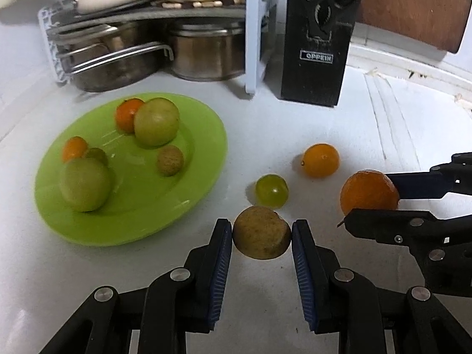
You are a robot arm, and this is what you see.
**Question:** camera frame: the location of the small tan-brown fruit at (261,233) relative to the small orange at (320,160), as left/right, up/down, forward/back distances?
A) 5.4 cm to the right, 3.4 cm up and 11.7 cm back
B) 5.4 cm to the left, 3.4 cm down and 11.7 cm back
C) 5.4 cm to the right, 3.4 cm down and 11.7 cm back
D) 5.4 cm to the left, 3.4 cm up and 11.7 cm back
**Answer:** B) 5.4 cm to the left, 3.4 cm down and 11.7 cm back

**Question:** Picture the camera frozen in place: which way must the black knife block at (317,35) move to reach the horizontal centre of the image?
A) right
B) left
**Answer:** B) left

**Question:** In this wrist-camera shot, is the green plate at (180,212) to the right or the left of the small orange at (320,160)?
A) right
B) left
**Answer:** B) left

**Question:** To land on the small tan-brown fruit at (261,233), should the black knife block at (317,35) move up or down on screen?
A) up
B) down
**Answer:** B) down

